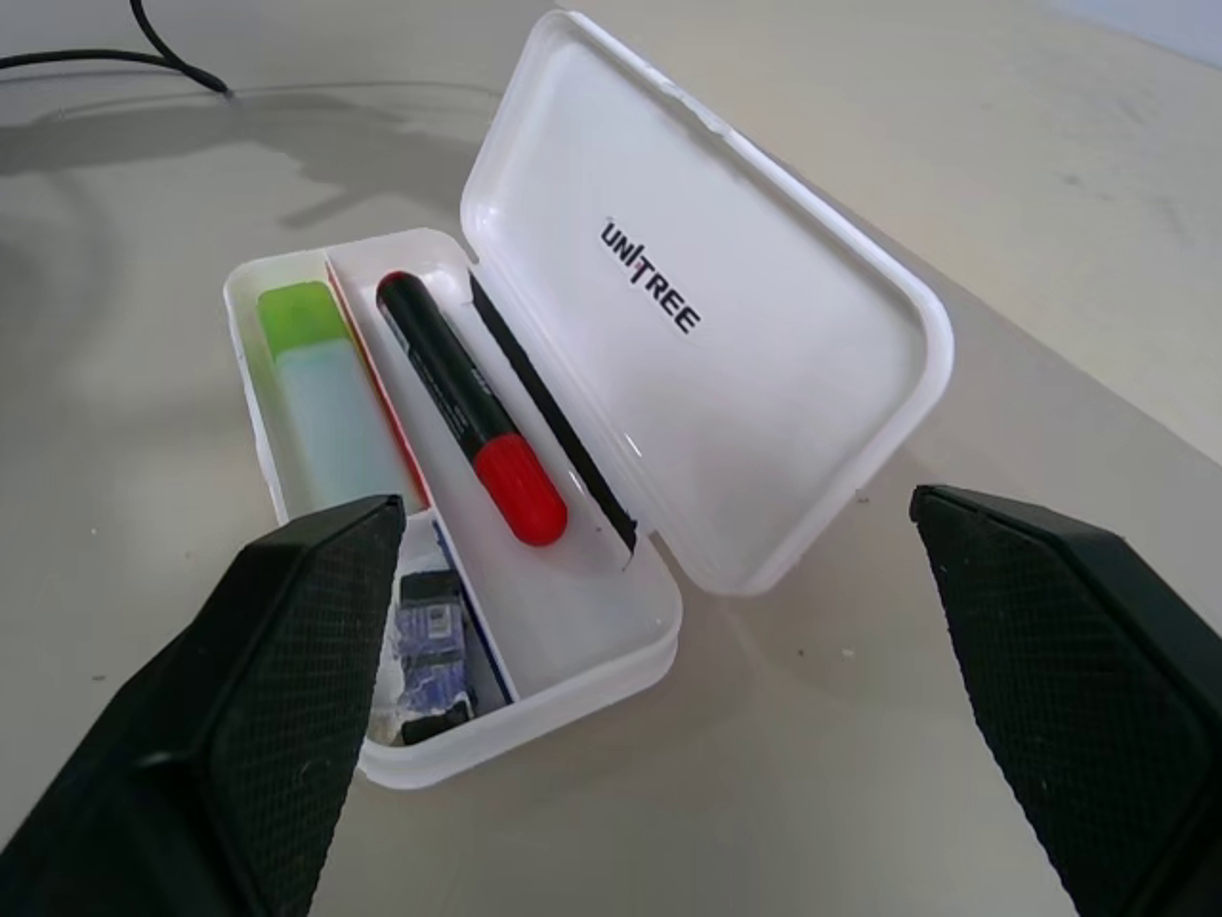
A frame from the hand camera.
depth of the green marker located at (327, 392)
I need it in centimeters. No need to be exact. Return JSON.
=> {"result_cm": 26}
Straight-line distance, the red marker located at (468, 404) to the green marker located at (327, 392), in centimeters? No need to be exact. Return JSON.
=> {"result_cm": 5}
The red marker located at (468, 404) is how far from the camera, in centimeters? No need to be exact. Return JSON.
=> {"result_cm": 25}
